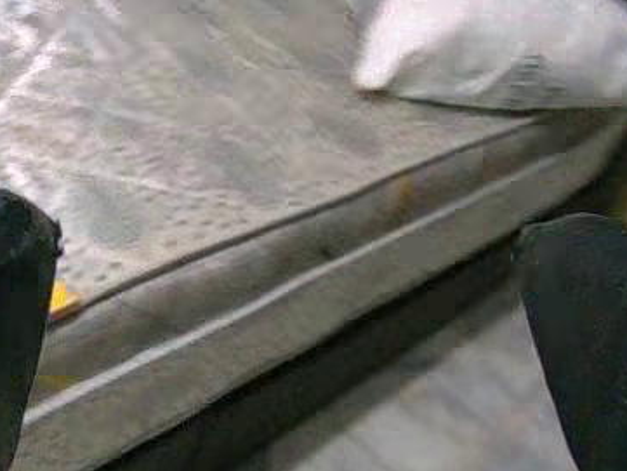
What's the depth to pixel (247, 351) in centimeters? Roughly is fine.
Around 69 cm
quick q: pixel (164, 66) farther from cam than pixel (607, 122)? (Y/N)
N
By how much does the camera's distance to pixel (542, 63) exceed its distance to pixel (547, 306) in centimeters? Roughly is fine.
Around 75 cm
Tell me the distance from the viewpoint to pixel (150, 261). [centimeters] Roughly is fine.
Around 57 cm
From pixel (547, 306), how far is pixel (247, 351) in centimeters? Roughly is fine.
Around 61 cm
Find the depth of pixel (337, 84). [centimeters] Roughly is fine.
Around 85 cm
